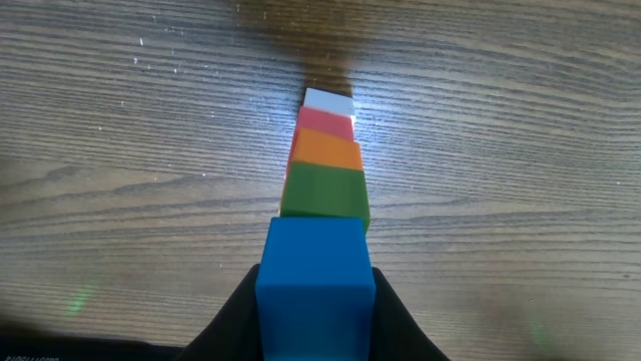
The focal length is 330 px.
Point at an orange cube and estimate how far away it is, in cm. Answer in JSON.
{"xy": [324, 149], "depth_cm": 12.4}
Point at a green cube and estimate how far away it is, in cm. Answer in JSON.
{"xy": [326, 190], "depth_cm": 10.8}
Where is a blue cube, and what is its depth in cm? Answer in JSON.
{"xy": [314, 282], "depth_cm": 7.7}
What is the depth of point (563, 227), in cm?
22.5
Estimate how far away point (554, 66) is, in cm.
16.8
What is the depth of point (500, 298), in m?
0.265
